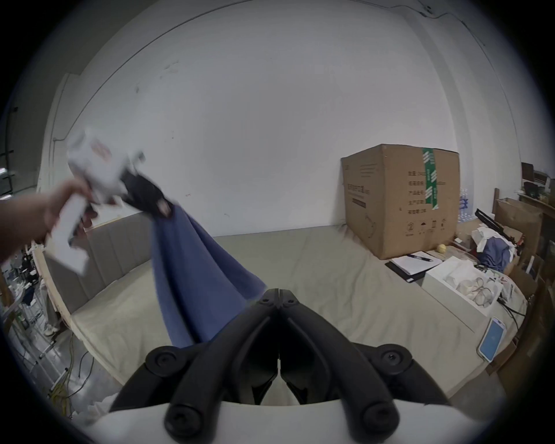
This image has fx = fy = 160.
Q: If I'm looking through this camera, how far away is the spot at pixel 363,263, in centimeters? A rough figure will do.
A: 64 centimeters.
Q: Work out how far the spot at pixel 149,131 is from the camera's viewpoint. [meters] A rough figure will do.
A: 1.15 meters.
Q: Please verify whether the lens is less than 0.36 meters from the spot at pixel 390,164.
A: No.
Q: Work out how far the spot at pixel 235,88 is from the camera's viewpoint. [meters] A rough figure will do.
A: 1.03 meters.
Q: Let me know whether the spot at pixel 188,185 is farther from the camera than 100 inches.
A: No.
